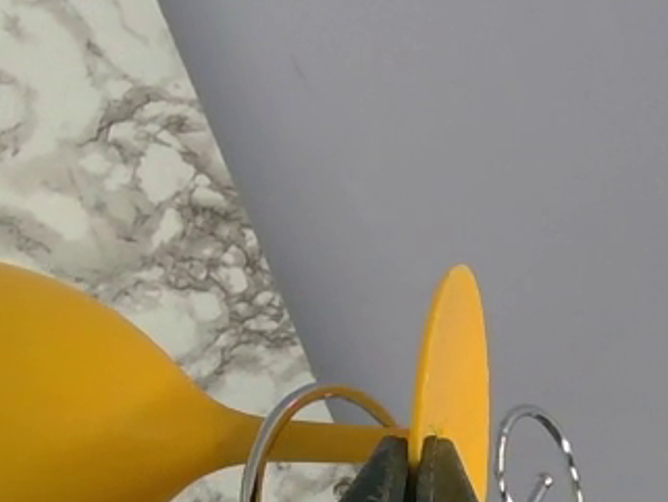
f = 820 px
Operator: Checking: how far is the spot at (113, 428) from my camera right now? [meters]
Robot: 0.15
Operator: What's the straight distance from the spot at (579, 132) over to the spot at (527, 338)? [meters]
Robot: 0.17
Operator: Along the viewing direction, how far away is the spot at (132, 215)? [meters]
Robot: 0.60
